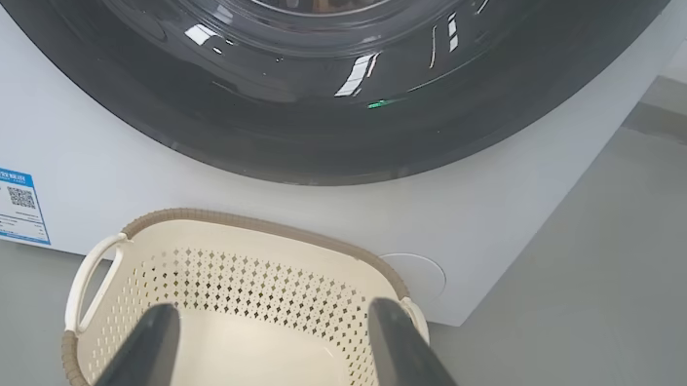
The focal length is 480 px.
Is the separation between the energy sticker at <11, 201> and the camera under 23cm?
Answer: no
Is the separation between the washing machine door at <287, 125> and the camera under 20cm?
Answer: no
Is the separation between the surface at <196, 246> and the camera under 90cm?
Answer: yes
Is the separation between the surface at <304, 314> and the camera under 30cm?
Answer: no
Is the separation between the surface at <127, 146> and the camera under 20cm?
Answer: no
